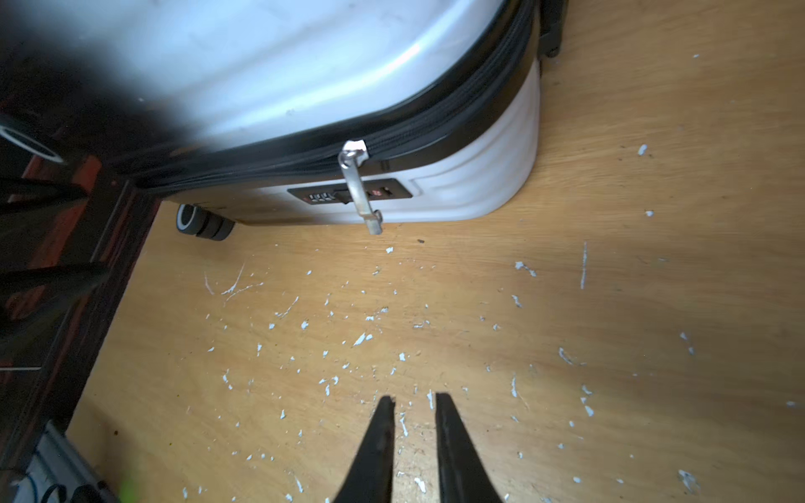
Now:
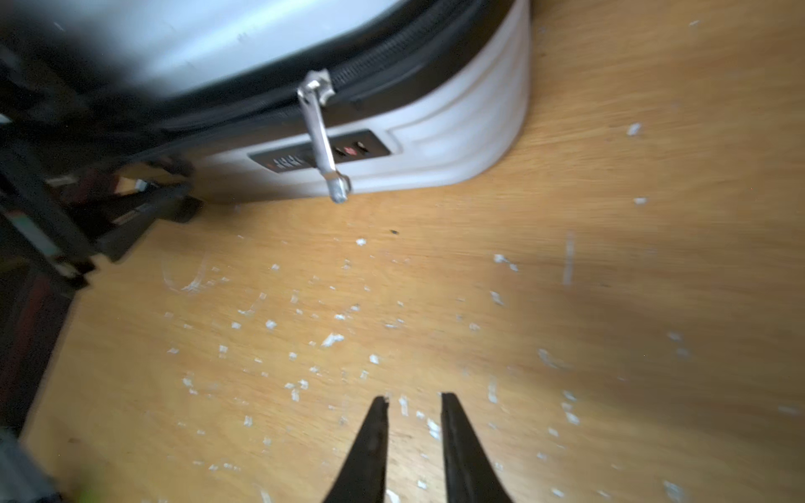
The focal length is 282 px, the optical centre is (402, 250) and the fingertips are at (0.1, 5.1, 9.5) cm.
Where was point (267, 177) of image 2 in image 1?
[302, 206]
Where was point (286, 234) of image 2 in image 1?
[319, 242]
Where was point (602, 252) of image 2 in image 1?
[615, 260]
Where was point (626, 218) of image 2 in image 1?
[636, 229]
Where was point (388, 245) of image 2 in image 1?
[415, 253]
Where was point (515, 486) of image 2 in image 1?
[537, 474]
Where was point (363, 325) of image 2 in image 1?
[392, 326]
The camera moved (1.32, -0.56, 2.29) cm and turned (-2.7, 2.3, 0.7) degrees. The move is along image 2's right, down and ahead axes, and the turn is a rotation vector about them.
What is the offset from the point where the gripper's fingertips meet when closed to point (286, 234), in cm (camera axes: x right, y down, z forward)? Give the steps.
Same point in image 1: (319, 242)
Lens distortion: small
With the camera's turn undone = (319, 242) rotated by (2.7, -2.3, -0.7) degrees = (306, 230)
Disparity in x = 306 − 286 = 20 px
Pixels from centre = 306 − 402 = -96 px
Depth = (focal length × move right − pixels from centre × move ahead) / disparity = (282 × 1.32 − (-96) × 2.29) / 20 = (372.24 − (-219.84)) / 20 = 592.08 / 20 = 29.6 cm
Right of the camera ≈ -12.3 cm
Down from the camera ≈ -1.5 cm
Offset = (right, down, depth) − fingertips = (-12.3, -1.5, 29.6) − (0.1, 5.1, 9.5) = (-12.4, -6.6, 20.1) cm
Between the fingers? no
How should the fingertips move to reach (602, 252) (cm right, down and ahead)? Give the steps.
Same point in image 1: (615, 260)
Lens distortion: small
With the camera's turn undone = (615, 260) rotated by (2.7, -2.3, -0.7) degrees = (598, 244)
Disparity in y = 244 − 252 = -8 px, too small to triangulate
Depth ≈ 17.1 cm
Right of the camera = (x − centre x) × depth / focal length = (602 − 402) × 17.1 / 282 = 12.1 cm
Down from the camera = (y − centre y) × depth / focal length = (252 − 250) × 17.1 / 282 = 0.1 cm
Offset = (right, down, depth) − fingertips = (12.1, 0.1, 17.1) − (0.1, 5.1, 9.5) = (12.0, -5.0, 7.6) cm
Between the fingers? no
